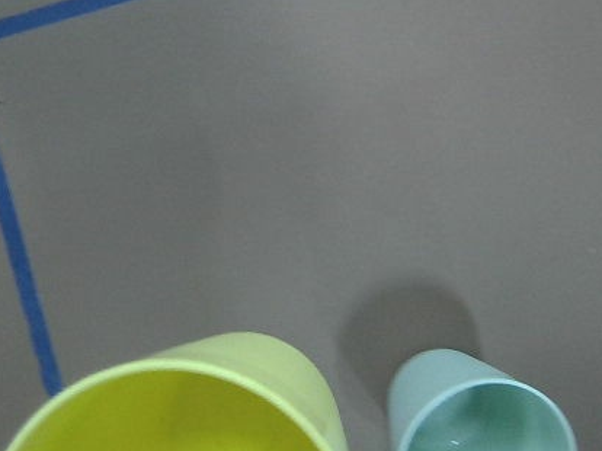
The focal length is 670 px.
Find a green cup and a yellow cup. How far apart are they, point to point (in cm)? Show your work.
Green cup: pixel (473, 428), depth ≈ 35.5 cm
Yellow cup: pixel (221, 410), depth ≈ 19.7 cm
Difference across the image ≈ 13.8 cm
Depth difference = 35.5 - 19.7 = 15.8 cm
Distance = √(difference across the image² + depth difference²) = √(13.8² + 15.8²) = 21.0 cm
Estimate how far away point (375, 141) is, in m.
0.37
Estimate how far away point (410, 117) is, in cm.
36.9
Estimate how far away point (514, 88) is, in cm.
37.3
